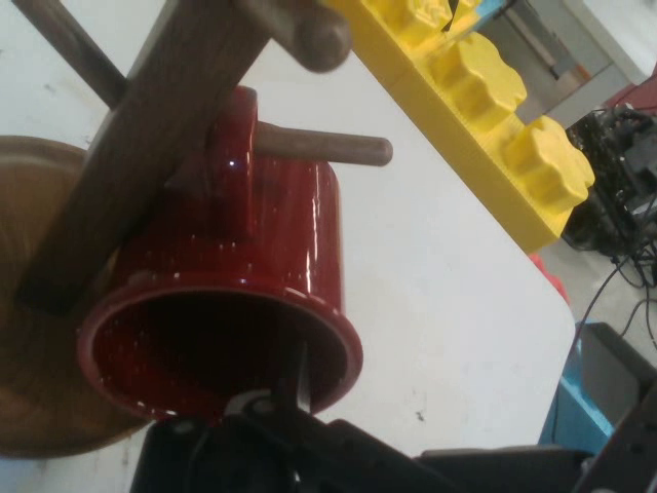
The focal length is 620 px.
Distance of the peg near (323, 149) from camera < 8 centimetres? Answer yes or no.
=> No
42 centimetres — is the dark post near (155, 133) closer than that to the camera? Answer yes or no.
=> Yes
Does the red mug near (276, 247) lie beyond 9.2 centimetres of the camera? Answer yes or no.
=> Yes
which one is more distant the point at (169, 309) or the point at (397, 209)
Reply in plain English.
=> That would be the point at (397, 209).
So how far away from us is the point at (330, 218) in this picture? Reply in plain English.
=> It's 24.1 centimetres away.
